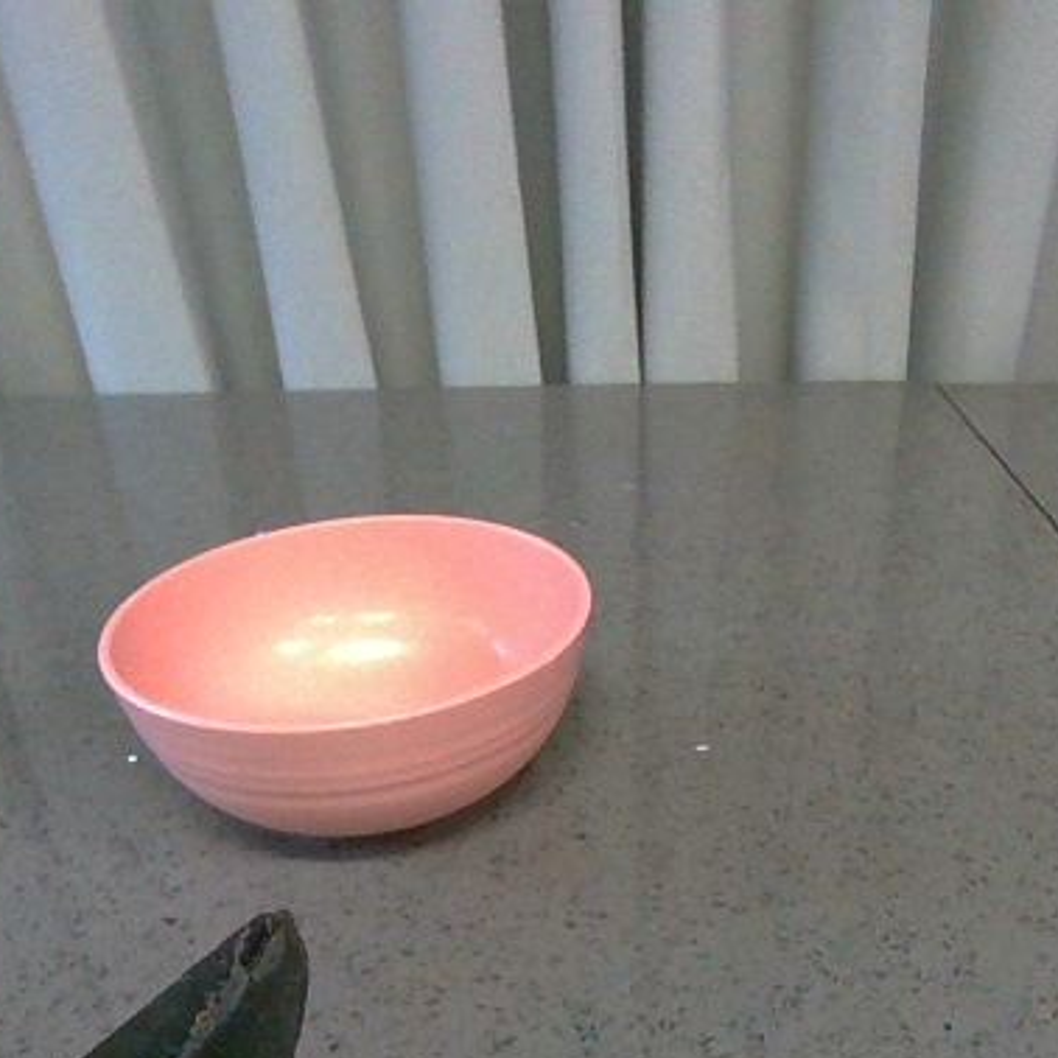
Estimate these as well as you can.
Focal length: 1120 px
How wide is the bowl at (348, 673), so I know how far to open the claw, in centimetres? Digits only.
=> 11.7
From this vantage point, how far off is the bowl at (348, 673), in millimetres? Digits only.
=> 378
